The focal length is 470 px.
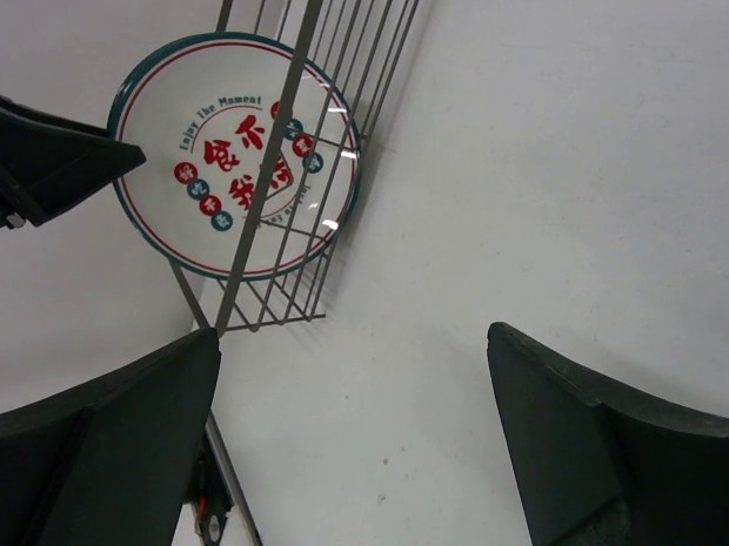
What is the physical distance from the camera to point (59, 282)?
725 millimetres

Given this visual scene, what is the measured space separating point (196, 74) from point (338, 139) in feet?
0.404

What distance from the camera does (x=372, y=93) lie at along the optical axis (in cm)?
45.1

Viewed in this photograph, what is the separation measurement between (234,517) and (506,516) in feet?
1.342

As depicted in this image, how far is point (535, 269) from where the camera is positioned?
0.274 metres

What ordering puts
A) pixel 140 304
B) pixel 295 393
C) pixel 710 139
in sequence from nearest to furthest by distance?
pixel 710 139 < pixel 295 393 < pixel 140 304

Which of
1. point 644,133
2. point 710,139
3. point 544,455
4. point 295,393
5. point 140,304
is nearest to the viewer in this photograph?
point 544,455

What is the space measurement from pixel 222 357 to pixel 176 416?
602 mm

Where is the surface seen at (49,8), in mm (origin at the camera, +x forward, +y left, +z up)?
(593, 402, 338)

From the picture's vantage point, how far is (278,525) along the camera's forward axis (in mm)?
482

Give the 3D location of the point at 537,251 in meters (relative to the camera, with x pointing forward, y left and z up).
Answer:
(0.274, -0.103, 0.013)

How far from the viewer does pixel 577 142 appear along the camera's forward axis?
0.861ft

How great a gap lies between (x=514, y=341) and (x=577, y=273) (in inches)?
5.95

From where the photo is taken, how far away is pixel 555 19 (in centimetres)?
28.4

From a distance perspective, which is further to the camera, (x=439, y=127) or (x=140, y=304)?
(x=140, y=304)

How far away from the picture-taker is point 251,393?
0.584m

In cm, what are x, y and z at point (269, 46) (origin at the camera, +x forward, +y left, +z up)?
(36.4, 7.4, 17.8)

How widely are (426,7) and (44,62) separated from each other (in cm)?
52.4

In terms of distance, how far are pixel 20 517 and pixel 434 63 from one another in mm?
390

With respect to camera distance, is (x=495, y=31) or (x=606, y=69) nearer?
(x=606, y=69)

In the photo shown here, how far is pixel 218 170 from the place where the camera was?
388mm

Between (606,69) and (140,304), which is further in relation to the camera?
(140,304)

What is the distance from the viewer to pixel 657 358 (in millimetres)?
212
